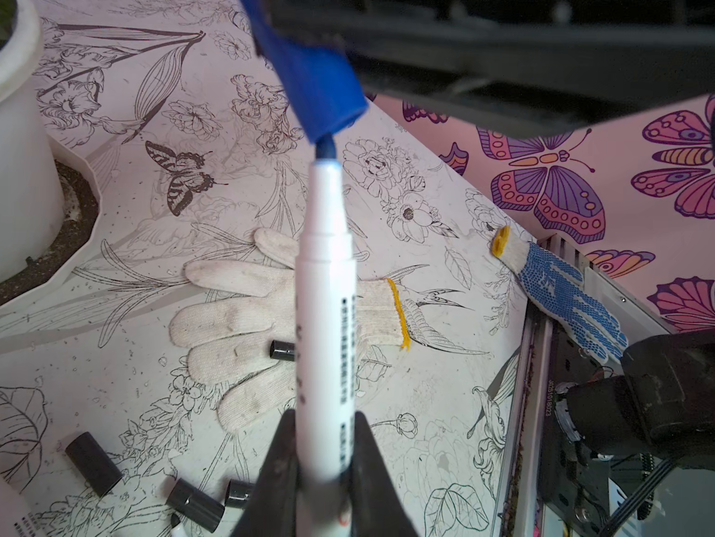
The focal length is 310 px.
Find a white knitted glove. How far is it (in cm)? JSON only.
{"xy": [229, 329], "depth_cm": 25.4}
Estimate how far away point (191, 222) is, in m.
0.297
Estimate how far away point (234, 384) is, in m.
0.242
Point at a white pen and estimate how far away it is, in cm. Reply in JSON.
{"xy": [325, 263], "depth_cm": 6.4}
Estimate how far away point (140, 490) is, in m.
0.193
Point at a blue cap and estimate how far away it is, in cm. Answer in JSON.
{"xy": [322, 86], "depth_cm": 5.9}
